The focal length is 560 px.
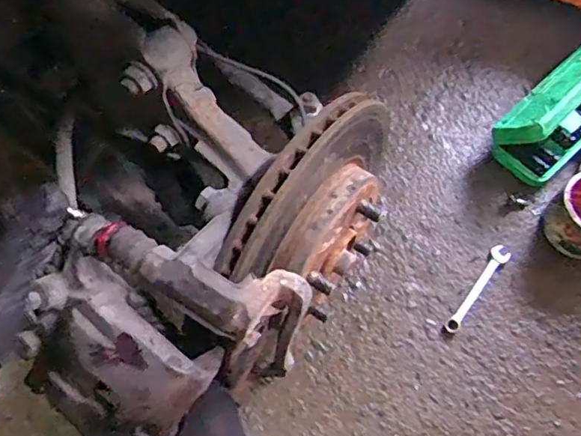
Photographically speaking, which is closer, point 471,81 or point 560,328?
point 560,328

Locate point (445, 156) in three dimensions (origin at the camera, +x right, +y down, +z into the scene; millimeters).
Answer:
(238, -93, 845)

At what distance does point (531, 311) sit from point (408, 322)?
16.8cm

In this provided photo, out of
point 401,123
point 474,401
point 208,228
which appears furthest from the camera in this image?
point 401,123

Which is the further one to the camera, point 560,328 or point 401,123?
point 401,123

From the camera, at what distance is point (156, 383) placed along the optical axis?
1.083 feet

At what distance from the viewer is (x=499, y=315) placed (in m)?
0.738

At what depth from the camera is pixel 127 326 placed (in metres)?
0.336

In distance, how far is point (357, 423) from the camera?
27.00 inches

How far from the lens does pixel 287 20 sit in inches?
29.20

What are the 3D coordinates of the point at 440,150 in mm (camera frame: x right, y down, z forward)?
(230, -103, 847)

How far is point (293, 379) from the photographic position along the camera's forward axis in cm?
70.7

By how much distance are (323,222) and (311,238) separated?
0.013 metres

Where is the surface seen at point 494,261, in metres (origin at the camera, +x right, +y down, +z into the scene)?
(0.284, 0.061, 0.765)

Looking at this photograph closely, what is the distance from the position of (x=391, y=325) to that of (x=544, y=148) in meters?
0.363

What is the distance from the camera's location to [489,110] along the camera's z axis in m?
0.880

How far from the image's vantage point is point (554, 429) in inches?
26.62

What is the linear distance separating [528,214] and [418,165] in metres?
0.175

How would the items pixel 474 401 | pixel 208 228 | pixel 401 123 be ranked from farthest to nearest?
pixel 401 123 → pixel 474 401 → pixel 208 228

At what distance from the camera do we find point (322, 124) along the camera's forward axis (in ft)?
1.213

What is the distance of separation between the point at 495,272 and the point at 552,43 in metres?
0.409

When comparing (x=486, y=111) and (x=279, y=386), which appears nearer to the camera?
(x=279, y=386)

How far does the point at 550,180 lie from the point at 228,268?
0.614 metres
